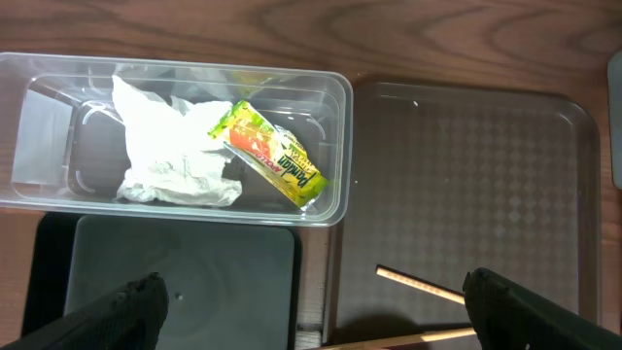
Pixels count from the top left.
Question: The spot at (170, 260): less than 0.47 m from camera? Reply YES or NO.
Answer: YES

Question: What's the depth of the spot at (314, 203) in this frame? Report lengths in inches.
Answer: 13.9 in

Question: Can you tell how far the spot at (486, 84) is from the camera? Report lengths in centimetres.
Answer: 38.2 cm

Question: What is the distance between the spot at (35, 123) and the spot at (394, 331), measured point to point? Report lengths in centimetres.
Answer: 43.5 cm

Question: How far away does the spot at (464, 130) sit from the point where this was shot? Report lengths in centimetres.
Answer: 37.4 cm

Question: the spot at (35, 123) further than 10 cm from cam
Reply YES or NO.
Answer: YES

